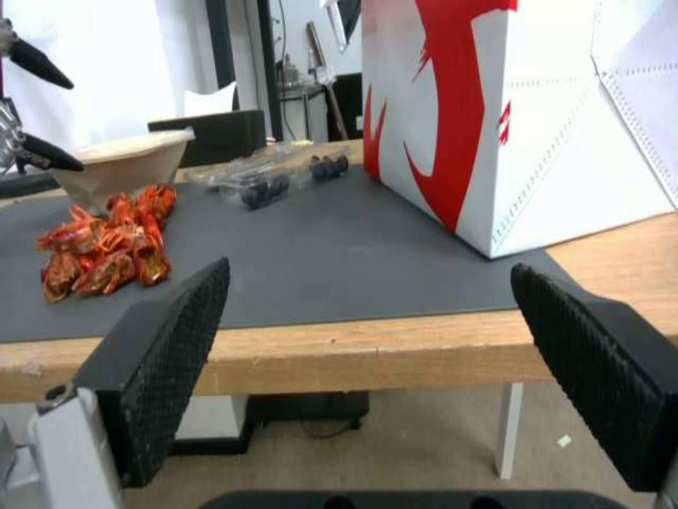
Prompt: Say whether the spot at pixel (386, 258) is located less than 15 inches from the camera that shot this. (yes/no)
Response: yes

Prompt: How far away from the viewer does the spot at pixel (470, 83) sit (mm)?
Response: approximately 253 millimeters

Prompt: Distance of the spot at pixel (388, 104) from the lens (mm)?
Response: approximately 380 millimeters

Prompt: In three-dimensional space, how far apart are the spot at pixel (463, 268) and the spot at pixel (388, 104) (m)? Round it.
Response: approximately 0.18 meters

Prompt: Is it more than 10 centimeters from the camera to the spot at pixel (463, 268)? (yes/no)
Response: yes

